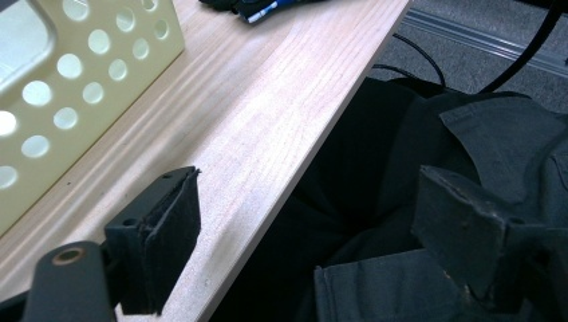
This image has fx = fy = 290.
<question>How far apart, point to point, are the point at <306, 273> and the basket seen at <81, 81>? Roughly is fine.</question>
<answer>17 cm</answer>
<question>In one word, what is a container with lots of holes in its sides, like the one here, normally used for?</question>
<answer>Storage</answer>
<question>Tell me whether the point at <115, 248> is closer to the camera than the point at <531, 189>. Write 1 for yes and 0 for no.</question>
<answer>1</answer>
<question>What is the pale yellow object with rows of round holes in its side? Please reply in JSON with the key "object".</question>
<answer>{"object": "plastic basket"}</answer>
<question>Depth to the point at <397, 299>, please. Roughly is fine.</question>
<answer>18 cm</answer>
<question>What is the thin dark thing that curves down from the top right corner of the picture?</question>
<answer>It is a black cable.</answer>
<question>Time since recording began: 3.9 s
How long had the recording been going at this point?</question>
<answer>3.9 seconds</answer>
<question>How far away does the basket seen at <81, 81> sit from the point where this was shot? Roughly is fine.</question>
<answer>12 cm</answer>
